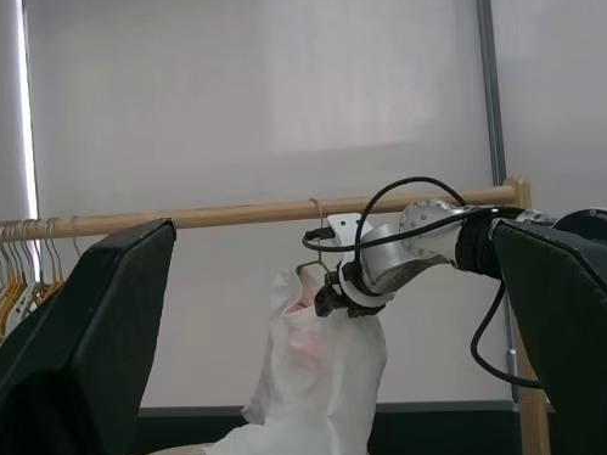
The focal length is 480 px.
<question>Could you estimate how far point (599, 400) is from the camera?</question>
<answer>2.9in</answer>
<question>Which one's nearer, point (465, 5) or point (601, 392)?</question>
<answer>Point (601, 392)</answer>
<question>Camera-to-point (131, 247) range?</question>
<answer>3.2in</answer>
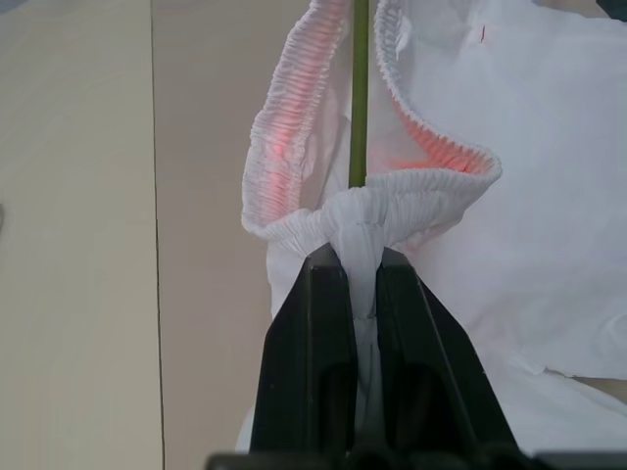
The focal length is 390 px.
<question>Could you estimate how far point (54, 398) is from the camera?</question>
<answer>11.7in</answer>
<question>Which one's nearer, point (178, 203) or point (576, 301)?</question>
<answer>Point (576, 301)</answer>
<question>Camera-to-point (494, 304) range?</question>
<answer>8.3in</answer>
